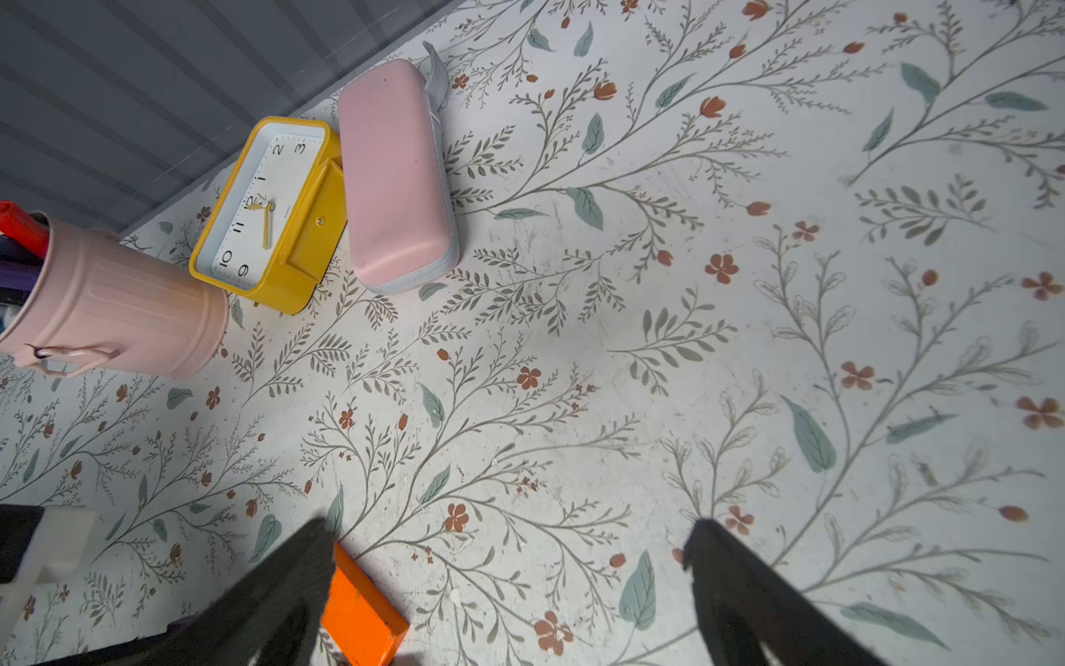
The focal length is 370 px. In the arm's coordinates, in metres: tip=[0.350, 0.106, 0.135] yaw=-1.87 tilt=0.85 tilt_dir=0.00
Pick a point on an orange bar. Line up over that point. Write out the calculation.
Orange bar: at (364, 618)
Spot straight below the gripper: (589, 500)
Error right in the image ≈ -0.130 m
Error up in the image ≈ -0.062 m
Image right, in the arm's axes = (cos(yaw), sin(yaw)) = (cos(-1.87), sin(-1.87)) = (-0.295, -0.956)
Image up, in the arm's axes = (-sin(yaw), cos(yaw)) = (0.956, -0.295)
Move = error right · image right + error up · image up = -0.130 · (-0.295, -0.956) + (-0.062) · (0.956, -0.295) = (-0.021, 0.143) m
Goal = tip + move = (0.350, 0.106) + (-0.021, 0.143) = (0.329, 0.249) m
Length of the move = √((-0.021)² + 0.143²) = 0.145 m
Lined up before moving (within 0.02 m)? 0.145 ≥ 0.02, so no
